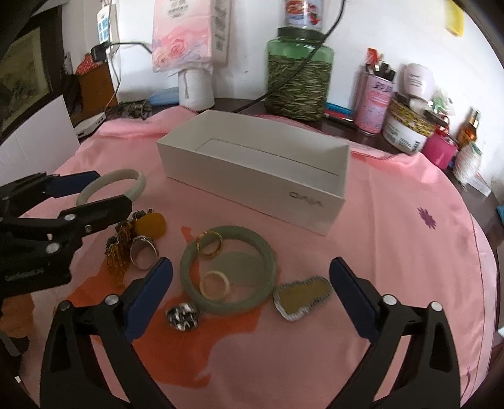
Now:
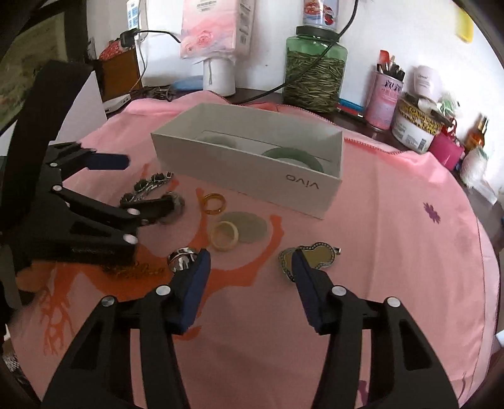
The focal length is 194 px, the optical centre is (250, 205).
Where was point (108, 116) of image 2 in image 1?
[80, 141]
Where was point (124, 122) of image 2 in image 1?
[98, 146]
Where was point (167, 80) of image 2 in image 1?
[142, 95]
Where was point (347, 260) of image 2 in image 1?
hidden
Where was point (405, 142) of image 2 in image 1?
[398, 145]
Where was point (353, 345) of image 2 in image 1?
on the gripper
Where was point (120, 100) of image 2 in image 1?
[95, 121]
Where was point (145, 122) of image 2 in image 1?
[119, 147]
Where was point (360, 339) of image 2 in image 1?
on the gripper
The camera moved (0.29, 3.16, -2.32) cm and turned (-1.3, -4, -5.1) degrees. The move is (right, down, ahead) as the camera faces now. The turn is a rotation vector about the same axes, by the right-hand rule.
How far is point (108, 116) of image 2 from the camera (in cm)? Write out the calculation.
Same point in image 1: (80, 141)
Lens distortion: too large to triangulate
Depth ≈ 36.8 cm
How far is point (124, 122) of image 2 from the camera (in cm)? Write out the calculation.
Same point in image 1: (98, 146)
Lens distortion: too large to triangulate
Depth ≈ 29.2 cm
